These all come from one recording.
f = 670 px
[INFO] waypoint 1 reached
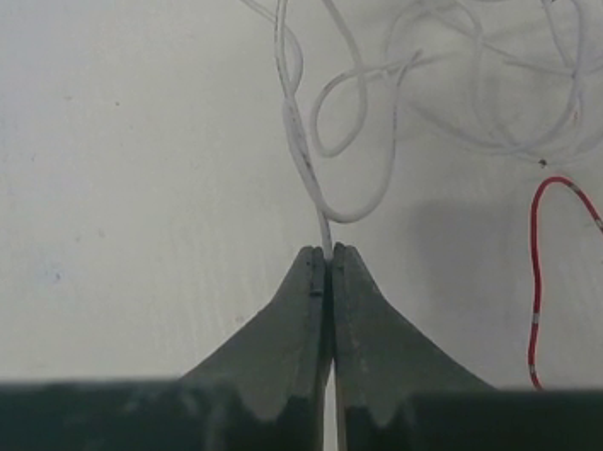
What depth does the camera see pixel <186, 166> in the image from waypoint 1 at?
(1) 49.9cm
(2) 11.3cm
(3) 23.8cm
(3)

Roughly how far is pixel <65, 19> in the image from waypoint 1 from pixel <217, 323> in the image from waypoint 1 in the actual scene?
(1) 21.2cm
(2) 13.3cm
(2)

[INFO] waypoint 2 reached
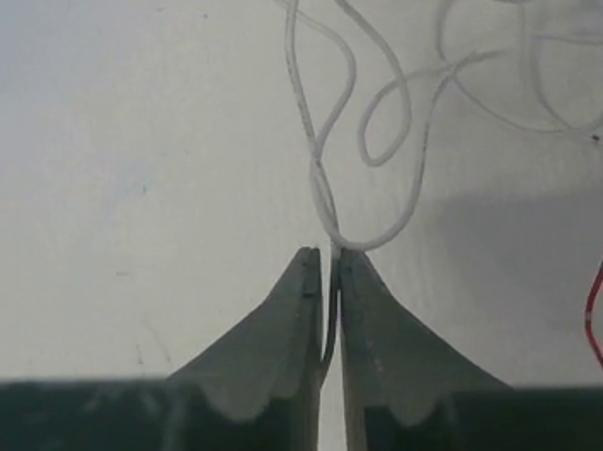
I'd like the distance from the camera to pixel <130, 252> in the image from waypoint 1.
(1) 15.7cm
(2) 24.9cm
(2)

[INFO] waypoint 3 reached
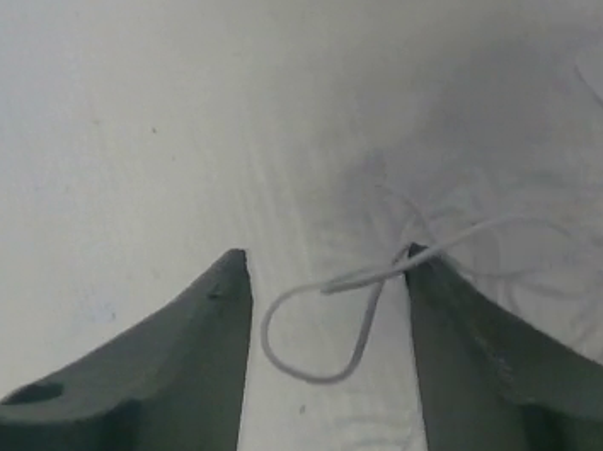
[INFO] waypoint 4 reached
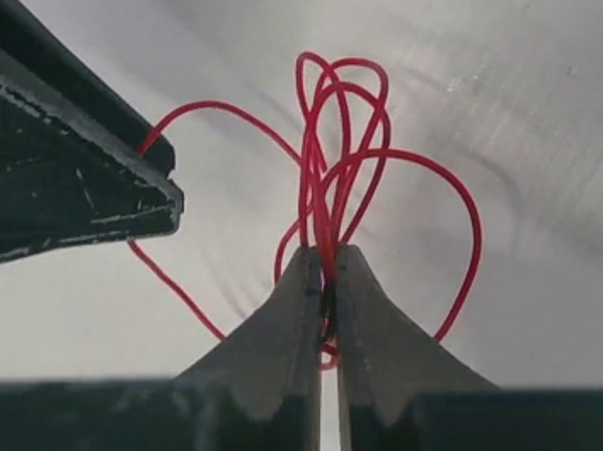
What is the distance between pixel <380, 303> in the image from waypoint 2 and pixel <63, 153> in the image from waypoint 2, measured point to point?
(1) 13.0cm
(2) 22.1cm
(2)

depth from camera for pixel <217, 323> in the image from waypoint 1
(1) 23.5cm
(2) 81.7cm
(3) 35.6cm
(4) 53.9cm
(1)

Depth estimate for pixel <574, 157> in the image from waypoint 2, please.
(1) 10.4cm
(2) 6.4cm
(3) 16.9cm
(3)

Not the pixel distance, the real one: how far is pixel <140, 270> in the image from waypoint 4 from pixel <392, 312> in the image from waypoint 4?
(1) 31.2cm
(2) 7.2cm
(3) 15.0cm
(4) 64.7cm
(3)

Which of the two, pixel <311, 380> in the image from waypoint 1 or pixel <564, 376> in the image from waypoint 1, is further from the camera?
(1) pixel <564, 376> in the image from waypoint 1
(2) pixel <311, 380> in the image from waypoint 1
(1)

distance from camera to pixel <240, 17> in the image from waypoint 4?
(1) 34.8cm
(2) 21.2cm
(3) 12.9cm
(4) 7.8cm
(2)

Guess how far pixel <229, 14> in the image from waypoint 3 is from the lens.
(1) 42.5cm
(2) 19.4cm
(2)

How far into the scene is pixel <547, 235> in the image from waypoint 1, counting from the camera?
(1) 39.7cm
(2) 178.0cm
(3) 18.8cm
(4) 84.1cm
(3)

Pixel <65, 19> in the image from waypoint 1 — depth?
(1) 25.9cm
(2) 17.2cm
(1)

